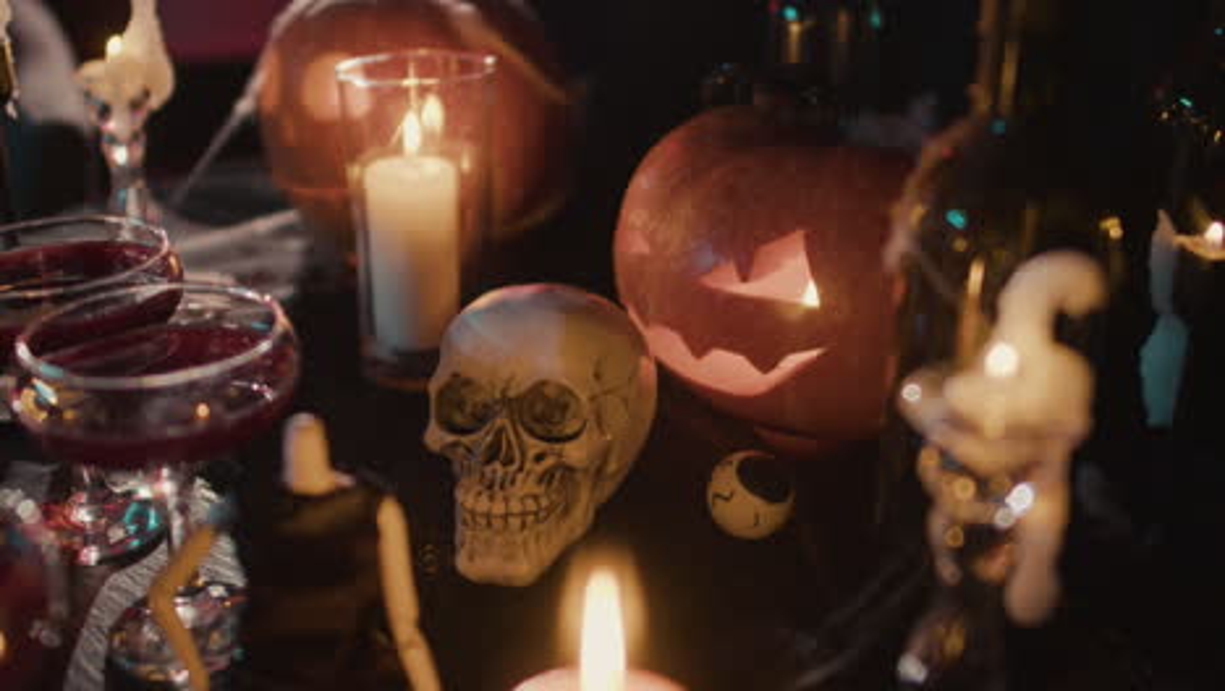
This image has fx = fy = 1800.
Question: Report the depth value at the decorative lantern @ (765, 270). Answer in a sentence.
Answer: The depth is 81.5 cm.

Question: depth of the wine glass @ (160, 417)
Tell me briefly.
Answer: 68.3 cm, roughly.

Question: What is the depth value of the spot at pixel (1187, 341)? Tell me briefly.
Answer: 79.0 cm or so.

